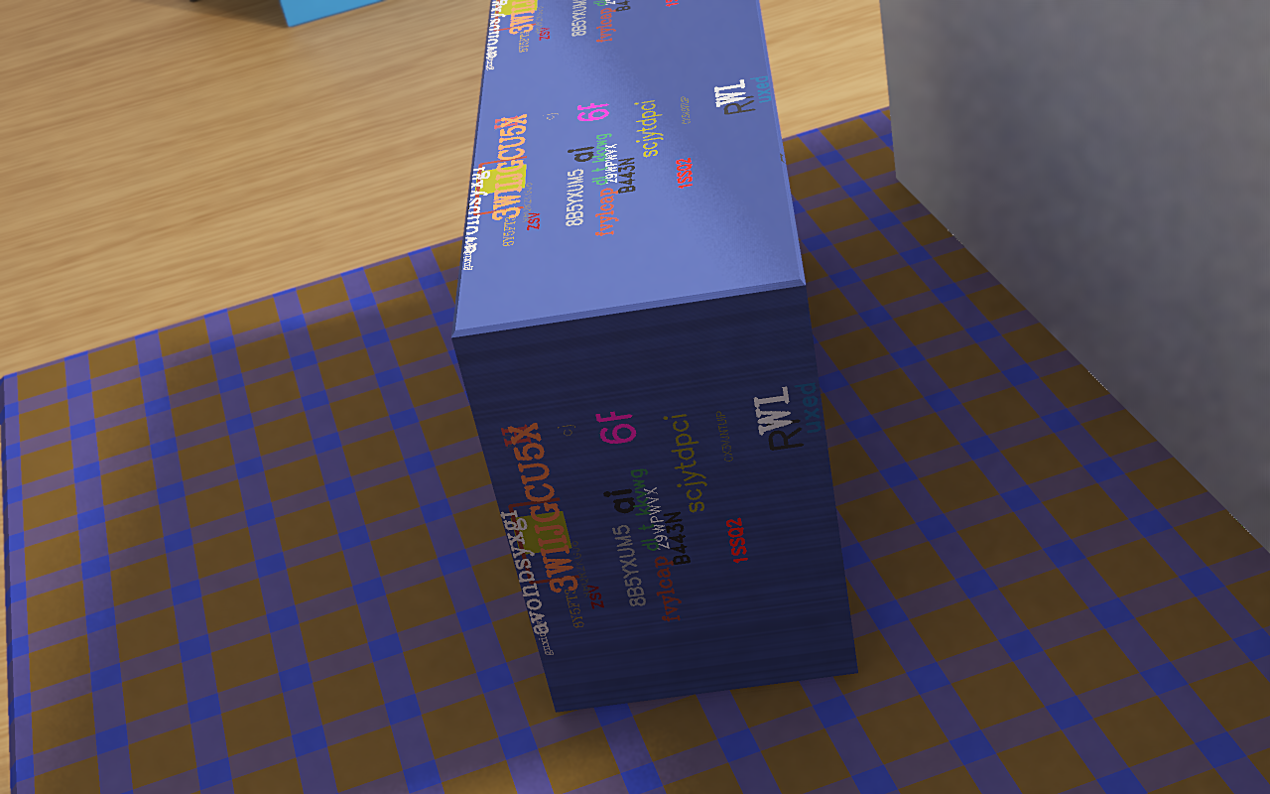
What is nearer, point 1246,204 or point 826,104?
point 1246,204

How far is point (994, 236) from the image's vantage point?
1.431 ft

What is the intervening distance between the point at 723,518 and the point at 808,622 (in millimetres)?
30

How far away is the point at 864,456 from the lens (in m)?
0.399

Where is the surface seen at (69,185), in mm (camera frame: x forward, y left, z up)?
(1982, 610, 229)

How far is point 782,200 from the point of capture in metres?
0.315

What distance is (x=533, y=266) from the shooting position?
0.311 meters

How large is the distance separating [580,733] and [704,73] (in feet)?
0.424

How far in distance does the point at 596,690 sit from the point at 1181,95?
0.153 meters

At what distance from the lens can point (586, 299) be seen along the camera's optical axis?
11.83 inches

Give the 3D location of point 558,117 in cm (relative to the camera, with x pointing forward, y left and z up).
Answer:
(35.3, 1.5, 5.4)

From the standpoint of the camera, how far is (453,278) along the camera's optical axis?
48.6 centimetres

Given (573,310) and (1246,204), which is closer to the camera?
(573,310)

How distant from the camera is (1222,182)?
32.6 cm

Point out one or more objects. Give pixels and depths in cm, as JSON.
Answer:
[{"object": "box", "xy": [648, 353], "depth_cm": 30.2}]

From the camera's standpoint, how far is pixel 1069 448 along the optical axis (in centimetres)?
38.9

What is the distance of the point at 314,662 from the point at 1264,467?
0.191 meters

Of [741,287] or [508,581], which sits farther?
[508,581]
